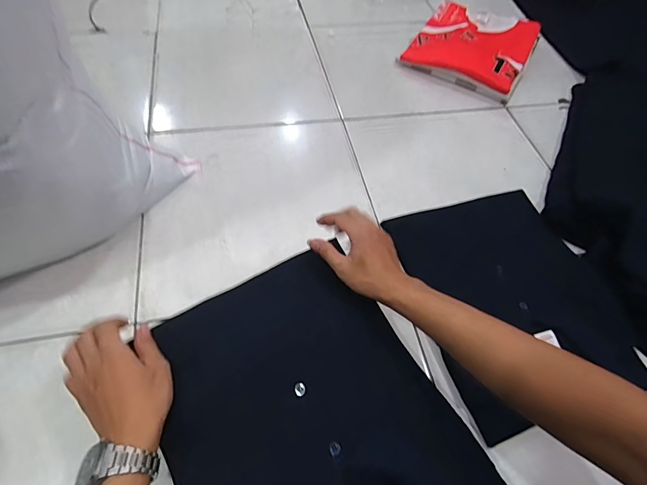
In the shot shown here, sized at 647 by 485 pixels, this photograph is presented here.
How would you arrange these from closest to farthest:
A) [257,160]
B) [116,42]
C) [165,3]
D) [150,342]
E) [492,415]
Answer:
[150,342] < [492,415] < [257,160] < [116,42] < [165,3]

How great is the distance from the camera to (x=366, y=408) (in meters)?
0.40

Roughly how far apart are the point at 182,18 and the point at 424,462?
1.15m

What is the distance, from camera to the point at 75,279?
0.55m

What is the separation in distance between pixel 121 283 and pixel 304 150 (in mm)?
397

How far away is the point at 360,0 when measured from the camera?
1.08 m

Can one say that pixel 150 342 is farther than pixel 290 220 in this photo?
No

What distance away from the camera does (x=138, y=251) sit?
1.914ft

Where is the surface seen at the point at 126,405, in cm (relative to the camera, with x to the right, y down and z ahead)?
(-19.2, 15.9, 35.8)

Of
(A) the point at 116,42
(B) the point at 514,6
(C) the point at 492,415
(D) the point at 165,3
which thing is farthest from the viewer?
(B) the point at 514,6

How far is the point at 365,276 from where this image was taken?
45.0cm

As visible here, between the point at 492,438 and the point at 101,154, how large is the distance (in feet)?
2.12

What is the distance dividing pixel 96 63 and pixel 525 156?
3.191 feet

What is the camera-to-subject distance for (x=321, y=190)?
672 millimetres

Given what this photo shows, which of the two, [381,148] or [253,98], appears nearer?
[381,148]

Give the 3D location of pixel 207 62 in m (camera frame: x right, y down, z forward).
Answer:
(-0.314, -0.486, 0.979)

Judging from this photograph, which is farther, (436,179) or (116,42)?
(116,42)

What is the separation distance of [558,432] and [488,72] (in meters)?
0.80

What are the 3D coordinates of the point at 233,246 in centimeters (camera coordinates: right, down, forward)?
(-15.1, 0.6, 60.8)

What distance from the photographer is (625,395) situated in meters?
0.31

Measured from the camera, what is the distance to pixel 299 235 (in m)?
0.62

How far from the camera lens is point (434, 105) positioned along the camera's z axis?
0.86 m

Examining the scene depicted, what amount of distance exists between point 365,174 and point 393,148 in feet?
0.32
